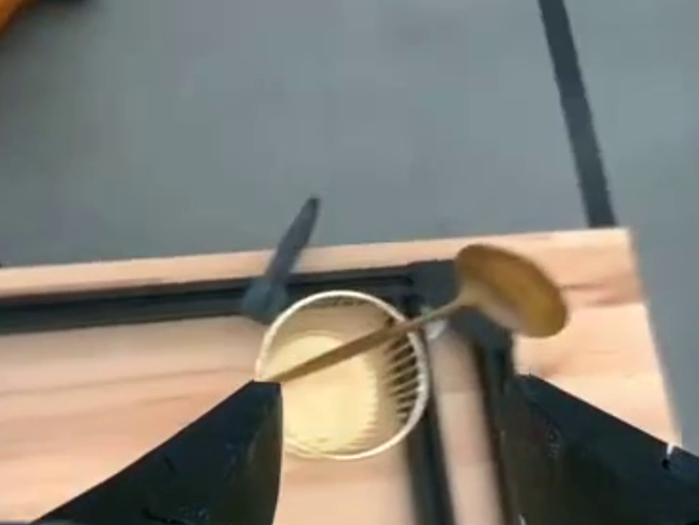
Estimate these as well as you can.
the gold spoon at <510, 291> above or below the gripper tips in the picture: above
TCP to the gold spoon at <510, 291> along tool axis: 5.3 in
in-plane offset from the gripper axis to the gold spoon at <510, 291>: right by 2.2 in, down by 1.3 in
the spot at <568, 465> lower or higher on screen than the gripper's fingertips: lower
